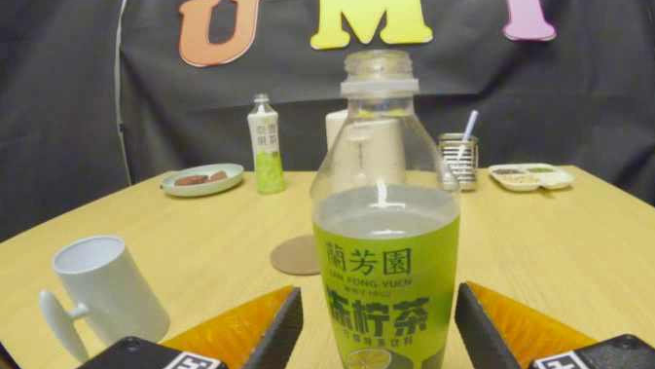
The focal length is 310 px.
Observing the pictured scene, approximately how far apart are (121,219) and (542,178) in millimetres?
770

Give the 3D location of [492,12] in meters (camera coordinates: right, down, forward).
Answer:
(0.391, -0.492, 0.582)

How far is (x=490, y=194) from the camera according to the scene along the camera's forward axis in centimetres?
44.7

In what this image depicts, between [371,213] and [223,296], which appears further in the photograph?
[223,296]

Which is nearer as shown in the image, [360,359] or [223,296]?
[360,359]

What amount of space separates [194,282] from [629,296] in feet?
1.37

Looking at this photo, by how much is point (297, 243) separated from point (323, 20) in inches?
26.11

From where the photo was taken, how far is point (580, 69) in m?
0.54

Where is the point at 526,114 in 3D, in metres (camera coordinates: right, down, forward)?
(0.478, -0.194, 0.634)

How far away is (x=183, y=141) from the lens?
35.40 inches

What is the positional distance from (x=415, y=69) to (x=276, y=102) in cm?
36.7

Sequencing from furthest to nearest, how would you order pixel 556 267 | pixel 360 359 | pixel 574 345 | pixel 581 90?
1. pixel 581 90
2. pixel 556 267
3. pixel 360 359
4. pixel 574 345

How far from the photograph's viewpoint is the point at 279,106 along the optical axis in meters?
0.80

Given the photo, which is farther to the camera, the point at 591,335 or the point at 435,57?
the point at 435,57

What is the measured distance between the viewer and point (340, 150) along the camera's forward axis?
109mm

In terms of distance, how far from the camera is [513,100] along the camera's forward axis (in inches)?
25.05

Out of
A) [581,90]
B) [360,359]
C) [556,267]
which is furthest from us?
[581,90]

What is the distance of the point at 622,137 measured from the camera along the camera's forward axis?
53.7 centimetres

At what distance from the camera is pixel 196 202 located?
22.21 inches

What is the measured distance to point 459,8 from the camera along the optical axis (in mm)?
609

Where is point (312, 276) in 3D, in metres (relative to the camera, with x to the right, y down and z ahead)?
(-0.017, 0.104, 0.298)

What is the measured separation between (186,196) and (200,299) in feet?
1.23

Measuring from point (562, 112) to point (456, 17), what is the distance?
38.7 centimetres
